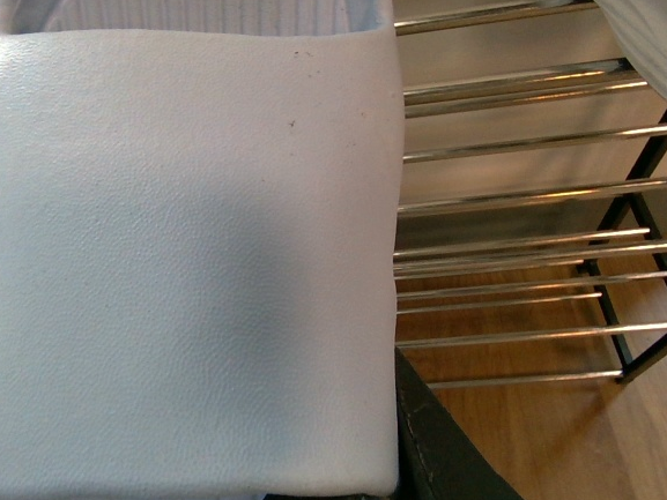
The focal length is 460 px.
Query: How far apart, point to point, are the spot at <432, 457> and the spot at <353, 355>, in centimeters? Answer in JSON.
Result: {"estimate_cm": 1.9}
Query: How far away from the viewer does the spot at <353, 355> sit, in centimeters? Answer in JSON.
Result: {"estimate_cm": 7.0}
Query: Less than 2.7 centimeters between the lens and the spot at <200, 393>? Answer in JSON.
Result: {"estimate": false}
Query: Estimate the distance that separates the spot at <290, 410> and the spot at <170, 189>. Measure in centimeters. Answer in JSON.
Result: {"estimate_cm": 3.6}
